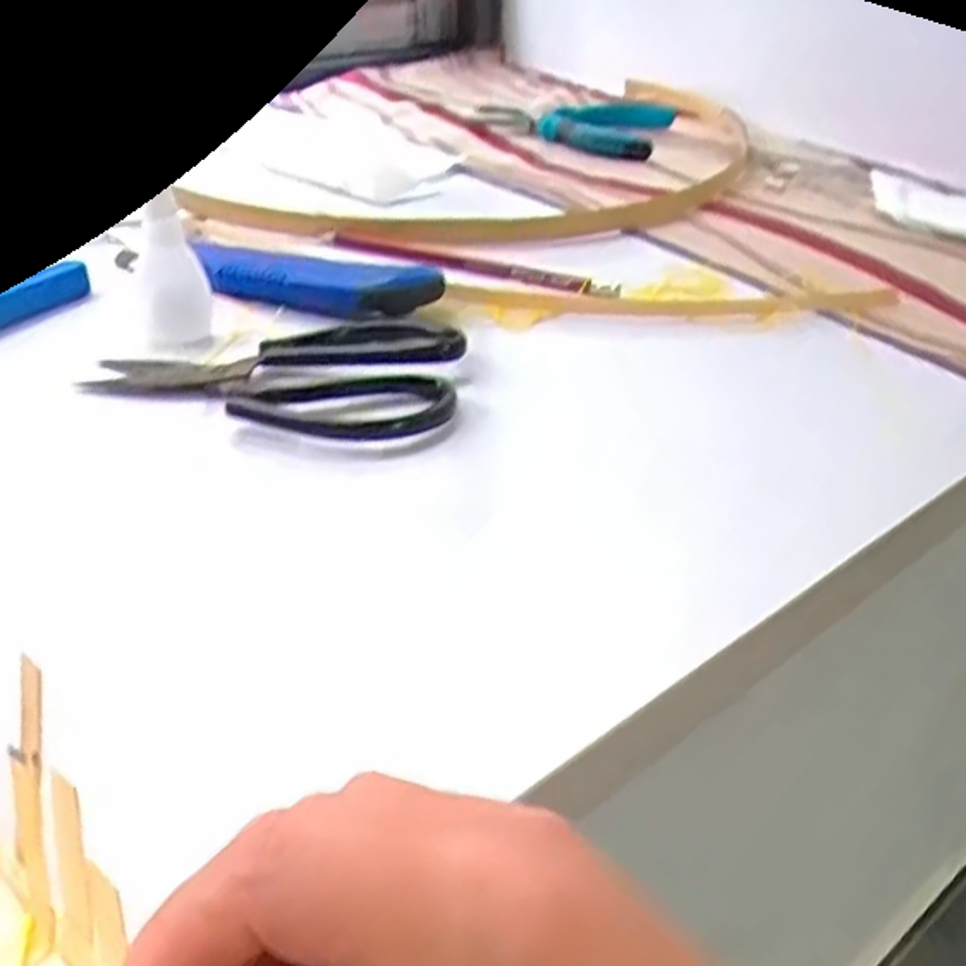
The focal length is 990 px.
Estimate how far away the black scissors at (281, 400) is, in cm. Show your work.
Edge pixels: (77, 385), (453, 385)
Real size across the line of sight ≈ 15.1 cm
Size in pixels = 453 − 77 = 376 px
Distance from the camera = focal length × real size / size in pixels = 990 × 15.1 / 376 = 39.8 cm
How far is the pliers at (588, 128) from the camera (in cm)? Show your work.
Edge pixels: (475, 113), (674, 122)
Real size across the line of sight ≈ 14.0 cm
Size in pixels = √((674 − 475)² + (122 − 113)²) = 199 px
Distance from the camera = focal length × real size / size in pixels = 990 × 14.0 / 199 = 69.6 cm
